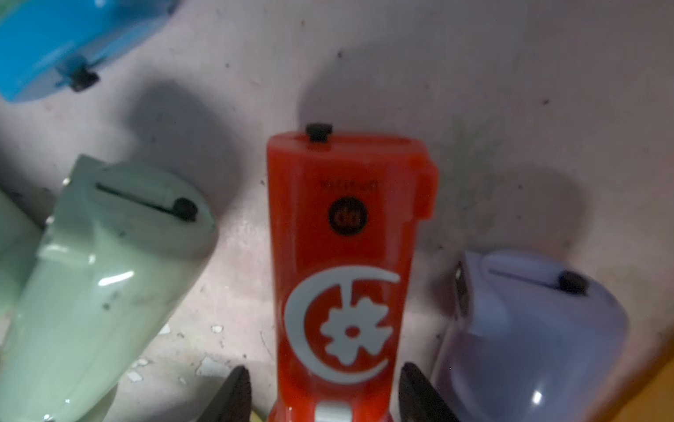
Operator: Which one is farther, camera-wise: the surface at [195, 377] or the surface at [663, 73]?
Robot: The more distant is the surface at [195, 377].
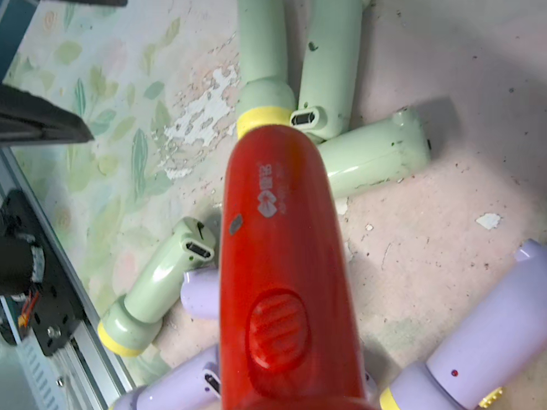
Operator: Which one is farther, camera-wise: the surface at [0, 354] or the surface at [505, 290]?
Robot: The more distant is the surface at [0, 354].
